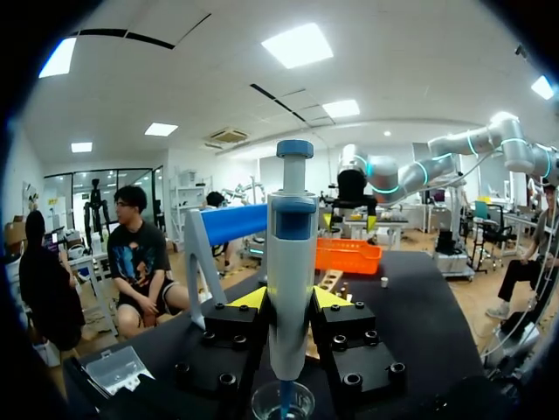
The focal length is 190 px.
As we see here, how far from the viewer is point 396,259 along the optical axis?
0.693m

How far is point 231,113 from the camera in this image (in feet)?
9.270

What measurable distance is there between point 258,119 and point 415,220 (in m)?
4.631

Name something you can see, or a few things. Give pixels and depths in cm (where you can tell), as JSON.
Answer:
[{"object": "beaker", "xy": [282, 402]}, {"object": "pipette", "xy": [291, 262], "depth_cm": 8.8}]

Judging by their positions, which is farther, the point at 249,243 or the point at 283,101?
the point at 249,243

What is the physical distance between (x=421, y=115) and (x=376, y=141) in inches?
75.83

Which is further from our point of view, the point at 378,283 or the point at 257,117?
the point at 257,117

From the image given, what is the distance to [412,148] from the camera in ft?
13.652

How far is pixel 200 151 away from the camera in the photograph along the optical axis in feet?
15.553

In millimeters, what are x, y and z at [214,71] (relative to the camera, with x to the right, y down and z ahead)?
(-875, -1757, 1553)

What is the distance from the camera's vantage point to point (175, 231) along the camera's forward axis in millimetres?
4125

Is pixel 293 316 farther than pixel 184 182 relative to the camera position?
No

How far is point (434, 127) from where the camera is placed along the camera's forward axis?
2.752 metres

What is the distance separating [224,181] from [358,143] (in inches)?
167.21

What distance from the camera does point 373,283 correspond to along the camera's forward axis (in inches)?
20.93

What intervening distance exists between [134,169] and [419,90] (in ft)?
22.908

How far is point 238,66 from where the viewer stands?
61.54 inches

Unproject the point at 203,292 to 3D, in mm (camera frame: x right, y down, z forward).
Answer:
(-978, 856, 1883)
